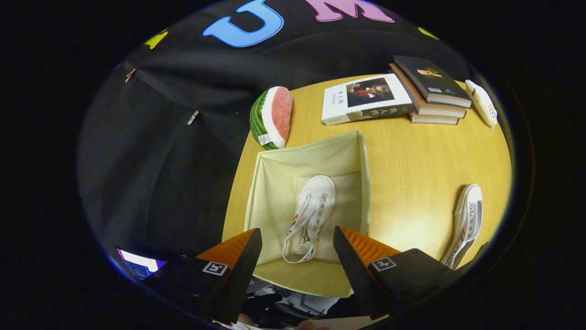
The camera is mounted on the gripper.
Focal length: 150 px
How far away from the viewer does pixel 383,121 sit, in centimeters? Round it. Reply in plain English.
It's about 35 centimetres away.
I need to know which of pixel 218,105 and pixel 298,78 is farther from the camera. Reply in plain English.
I'd go with pixel 218,105.
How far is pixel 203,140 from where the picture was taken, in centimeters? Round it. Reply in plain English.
About 79 centimetres from the camera.
